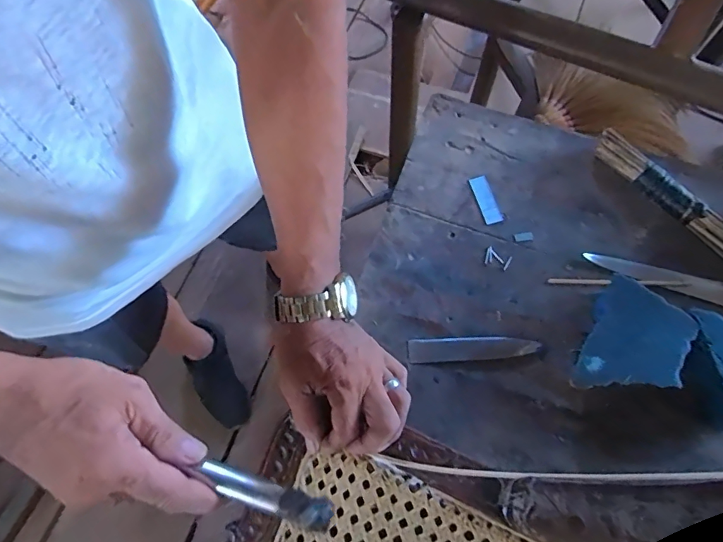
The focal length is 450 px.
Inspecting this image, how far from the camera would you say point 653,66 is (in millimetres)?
524

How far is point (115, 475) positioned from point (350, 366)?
0.178 m

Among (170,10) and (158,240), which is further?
(158,240)

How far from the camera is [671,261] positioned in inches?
19.23

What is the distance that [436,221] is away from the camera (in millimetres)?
515

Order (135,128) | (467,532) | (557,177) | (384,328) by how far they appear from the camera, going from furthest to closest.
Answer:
1. (557,177)
2. (384,328)
3. (467,532)
4. (135,128)

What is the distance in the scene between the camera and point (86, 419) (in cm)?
27.5

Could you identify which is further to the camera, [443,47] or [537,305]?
[443,47]

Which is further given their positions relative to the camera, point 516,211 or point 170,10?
point 516,211

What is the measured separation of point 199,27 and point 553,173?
410 mm

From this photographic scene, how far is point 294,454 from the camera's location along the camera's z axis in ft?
1.350

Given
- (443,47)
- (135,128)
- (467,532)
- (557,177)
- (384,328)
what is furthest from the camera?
(443,47)

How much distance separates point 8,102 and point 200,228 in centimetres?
32.4

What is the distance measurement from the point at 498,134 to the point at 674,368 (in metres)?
0.316

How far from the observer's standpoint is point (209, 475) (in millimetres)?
314

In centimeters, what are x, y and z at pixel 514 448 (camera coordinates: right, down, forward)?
(14.8, 17.1, 43.1)

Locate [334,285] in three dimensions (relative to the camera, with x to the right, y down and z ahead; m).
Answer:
(-0.024, 0.013, 0.399)

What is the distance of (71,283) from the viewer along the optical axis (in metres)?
0.440

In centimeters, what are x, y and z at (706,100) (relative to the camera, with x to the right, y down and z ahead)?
(39.7, -19.6, 50.8)

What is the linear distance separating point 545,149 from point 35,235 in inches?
20.27

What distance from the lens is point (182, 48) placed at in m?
0.410

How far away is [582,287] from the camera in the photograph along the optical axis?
18.90 inches

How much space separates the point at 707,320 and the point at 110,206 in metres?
0.531
